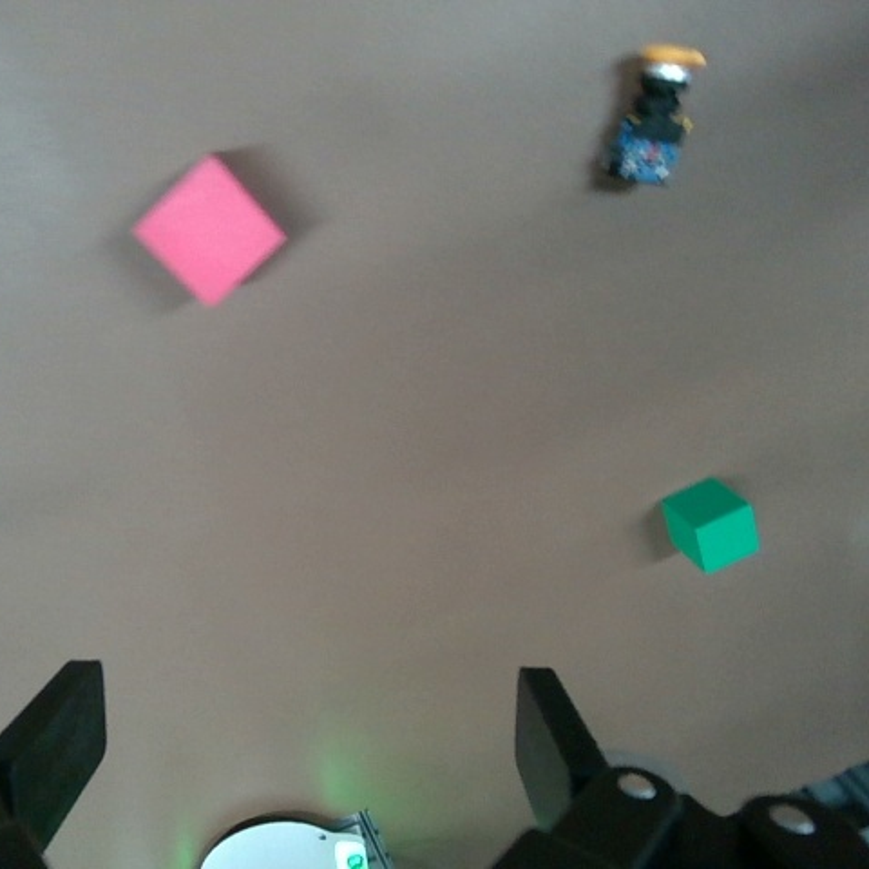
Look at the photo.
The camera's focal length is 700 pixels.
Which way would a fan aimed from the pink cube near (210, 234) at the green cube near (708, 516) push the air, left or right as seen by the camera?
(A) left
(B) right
(B) right
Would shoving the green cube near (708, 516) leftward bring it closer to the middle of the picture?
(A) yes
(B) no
(A) yes
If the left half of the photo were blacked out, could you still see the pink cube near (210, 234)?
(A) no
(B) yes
(A) no
